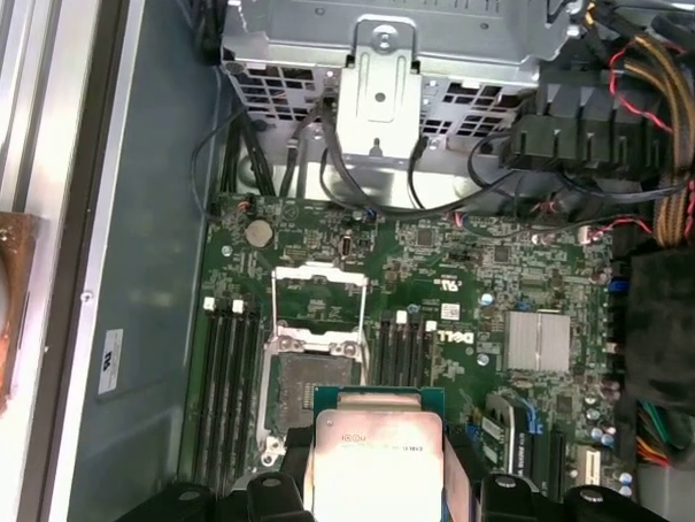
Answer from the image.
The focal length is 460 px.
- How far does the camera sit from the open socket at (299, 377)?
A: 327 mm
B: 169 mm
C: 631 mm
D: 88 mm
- A
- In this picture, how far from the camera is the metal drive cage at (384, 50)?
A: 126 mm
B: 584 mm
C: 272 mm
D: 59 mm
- C
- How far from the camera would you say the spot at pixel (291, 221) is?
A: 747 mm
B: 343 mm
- B
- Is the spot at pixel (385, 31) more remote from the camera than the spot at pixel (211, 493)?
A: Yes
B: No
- A
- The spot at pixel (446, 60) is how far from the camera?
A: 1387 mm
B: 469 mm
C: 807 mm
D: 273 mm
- D
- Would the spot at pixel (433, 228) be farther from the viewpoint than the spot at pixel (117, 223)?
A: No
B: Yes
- B
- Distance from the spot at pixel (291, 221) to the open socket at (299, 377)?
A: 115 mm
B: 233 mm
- A
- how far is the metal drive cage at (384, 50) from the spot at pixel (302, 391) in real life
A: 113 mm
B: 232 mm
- B
